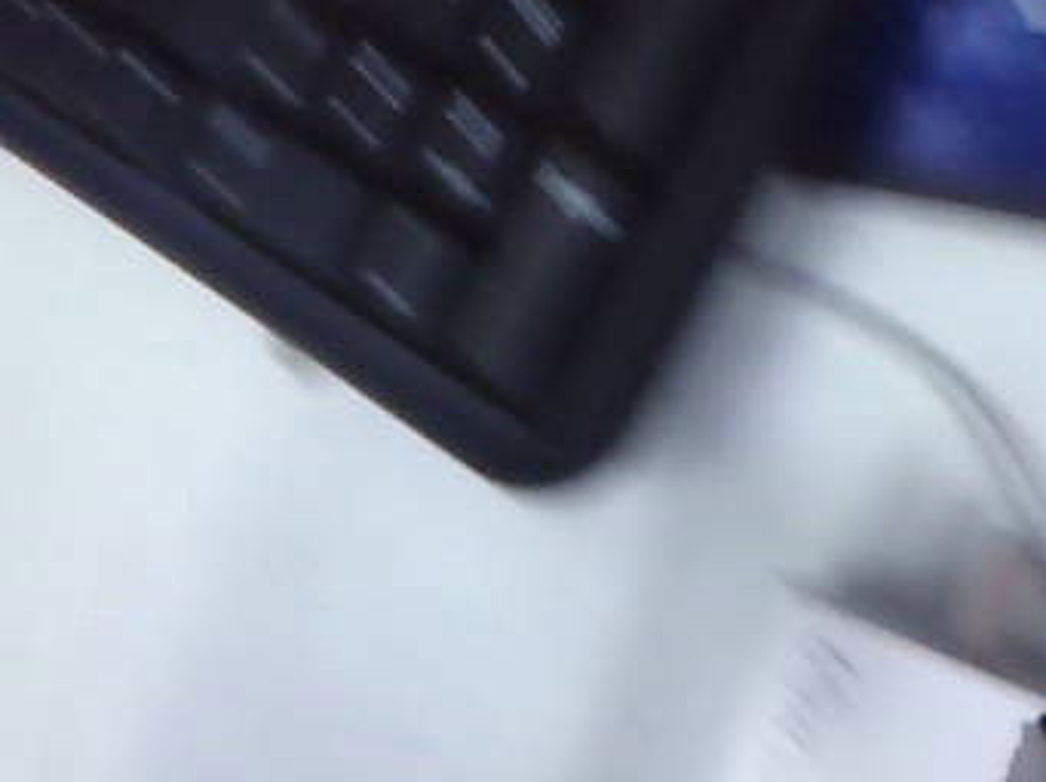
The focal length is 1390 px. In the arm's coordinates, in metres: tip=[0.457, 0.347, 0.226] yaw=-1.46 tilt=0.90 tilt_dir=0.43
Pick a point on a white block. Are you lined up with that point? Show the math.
White block: pixel (851, 762)
Going straight down, the gripper lands at: (806, 675)
Gap right in the picture ≈ 0.005 m
Gap up in the picture ≈ -0.011 m
Picture right, in the arm's axes = (cos(yaw), sin(yaw)) = (cos(-1.46), sin(-1.46)) = (0.111, -0.994)
Picture up, in the arm's axes = (-sin(yaw), cos(yaw)) = (0.994, 0.111)
Move = gap right × picture right + gap up × picture up = 0.005 × (0.111, -0.994) + (-0.011) × (0.994, 0.111) = (-0.010, -0.006) m
New position = tip + move = (0.457, 0.347) + (-0.010, -0.006) = (0.447, 0.341) m
Distance to move = √((-0.010)² + (-0.006)²) = 0.012 m
Lined up (within 0.02 m)? 0.012 < 0.02, so yes
